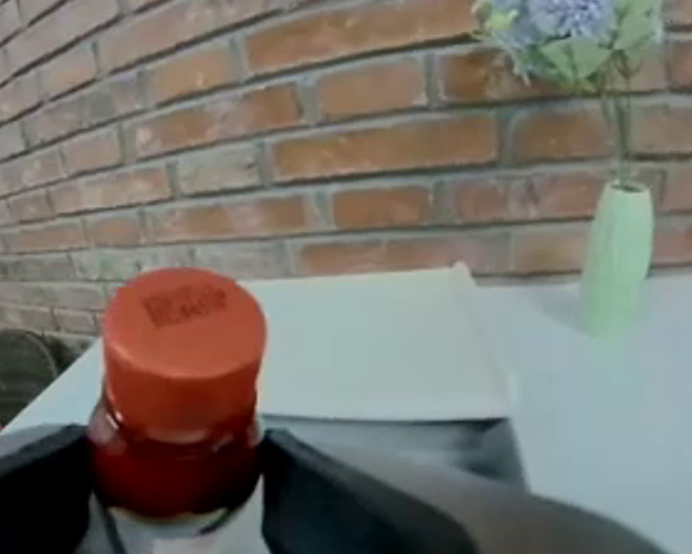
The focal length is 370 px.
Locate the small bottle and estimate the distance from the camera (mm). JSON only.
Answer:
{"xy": [184, 335], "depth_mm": 66}

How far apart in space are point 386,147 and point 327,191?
0.08 meters

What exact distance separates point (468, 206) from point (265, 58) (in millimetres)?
260

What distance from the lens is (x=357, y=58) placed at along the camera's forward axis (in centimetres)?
35.0

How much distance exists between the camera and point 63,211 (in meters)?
0.46

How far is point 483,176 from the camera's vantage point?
0.40 metres

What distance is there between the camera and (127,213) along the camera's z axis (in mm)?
452

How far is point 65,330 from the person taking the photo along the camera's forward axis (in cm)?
59.1

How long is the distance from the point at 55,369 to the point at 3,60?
52.6 centimetres

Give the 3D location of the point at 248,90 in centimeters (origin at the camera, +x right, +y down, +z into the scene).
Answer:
(-9.3, -20.2, 36.9)

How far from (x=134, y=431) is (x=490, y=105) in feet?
1.32

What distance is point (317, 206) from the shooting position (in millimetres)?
427

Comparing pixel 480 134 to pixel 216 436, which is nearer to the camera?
pixel 216 436

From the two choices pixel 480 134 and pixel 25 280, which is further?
pixel 25 280

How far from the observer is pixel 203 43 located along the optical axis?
34.5cm

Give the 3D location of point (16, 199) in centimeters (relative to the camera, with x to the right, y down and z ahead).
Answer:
(-55.3, -13.4, 45.9)

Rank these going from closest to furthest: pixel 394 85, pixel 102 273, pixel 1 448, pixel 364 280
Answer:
pixel 1 448 → pixel 364 280 → pixel 394 85 → pixel 102 273

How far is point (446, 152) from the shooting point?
0.39m
